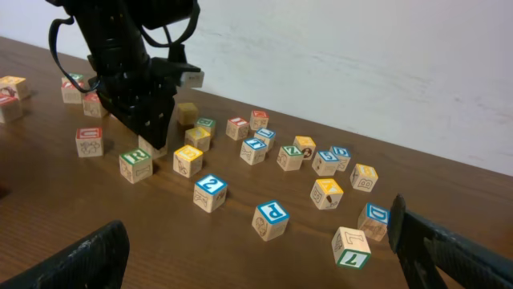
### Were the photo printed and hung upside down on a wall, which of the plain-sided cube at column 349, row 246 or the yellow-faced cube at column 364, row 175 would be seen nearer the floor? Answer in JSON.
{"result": "the yellow-faced cube"}

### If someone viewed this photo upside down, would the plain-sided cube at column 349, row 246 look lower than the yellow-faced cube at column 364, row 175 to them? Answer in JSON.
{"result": "no"}

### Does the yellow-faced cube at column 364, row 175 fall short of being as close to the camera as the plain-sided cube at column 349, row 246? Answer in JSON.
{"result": "yes"}

